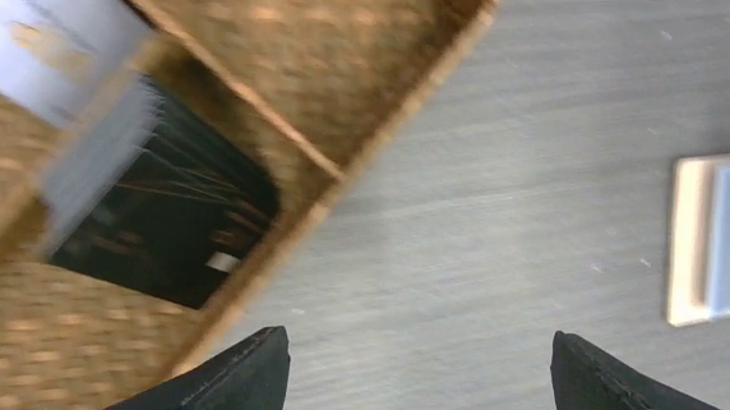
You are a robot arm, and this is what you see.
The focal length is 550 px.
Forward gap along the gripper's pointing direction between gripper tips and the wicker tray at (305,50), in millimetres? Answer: 163 mm.
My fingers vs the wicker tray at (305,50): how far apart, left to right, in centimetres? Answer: It's 5.4 cm to the left.
